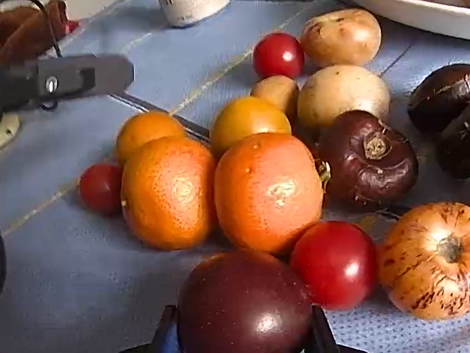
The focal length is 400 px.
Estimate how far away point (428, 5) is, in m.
0.178
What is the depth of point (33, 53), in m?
0.693
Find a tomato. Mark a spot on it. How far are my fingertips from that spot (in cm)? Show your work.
Where the fingertips would meet: at (249, 325), depth ~ 12.9 cm
Tomato: at (334, 258), depth ~ 12.2 cm
Forward = object depth - fingertip depth = 12.2 - 12.9 = -0.7 cm
Right of the fingertips ~ 2.6 cm
Down from the fingertips ~ -2.3 cm
Total distance = sqrt(forward**2 + right**2 + down**2) = sqrt((-0.7)**2 + 2.6**2 + (-2.3)**2) = 3.5 cm
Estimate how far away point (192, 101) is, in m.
0.256
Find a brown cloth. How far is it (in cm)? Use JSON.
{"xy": [16, 34], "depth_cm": 66.3}
